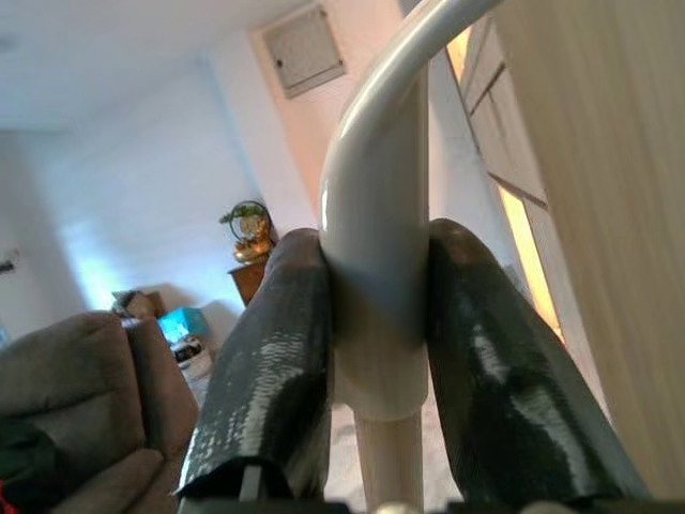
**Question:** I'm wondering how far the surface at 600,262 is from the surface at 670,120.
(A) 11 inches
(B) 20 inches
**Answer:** (A) 11 inches

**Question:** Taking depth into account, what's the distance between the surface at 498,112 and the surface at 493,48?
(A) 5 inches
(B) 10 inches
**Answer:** (B) 10 inches

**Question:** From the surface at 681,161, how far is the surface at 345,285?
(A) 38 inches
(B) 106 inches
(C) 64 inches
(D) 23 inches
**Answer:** (A) 38 inches

